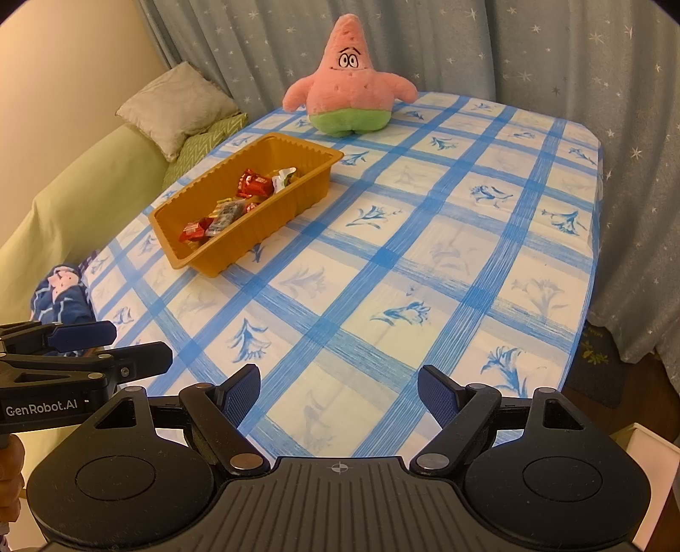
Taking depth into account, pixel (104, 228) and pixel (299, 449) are 1395 mm apart.
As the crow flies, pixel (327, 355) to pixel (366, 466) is 245 mm.
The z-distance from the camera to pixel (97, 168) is 1009 mm.
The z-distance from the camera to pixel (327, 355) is 300 mm.
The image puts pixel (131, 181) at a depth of 1133 mm.
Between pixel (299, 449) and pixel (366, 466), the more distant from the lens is pixel (299, 449).
